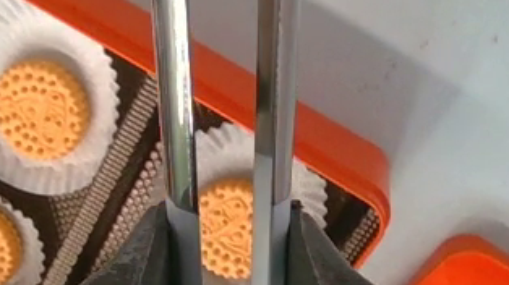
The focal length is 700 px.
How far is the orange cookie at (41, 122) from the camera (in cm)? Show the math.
Physical size ≈ 4.8 cm
Endpoints: (41, 60), (41, 159)
Size in pixels = 159 - 60 = 99 px
Depth = focal length * physical size / size in pixels = 700 * 4.8 / 99 = 33.9 cm
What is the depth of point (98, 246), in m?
0.344
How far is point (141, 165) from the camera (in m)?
0.324
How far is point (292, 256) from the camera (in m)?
0.118
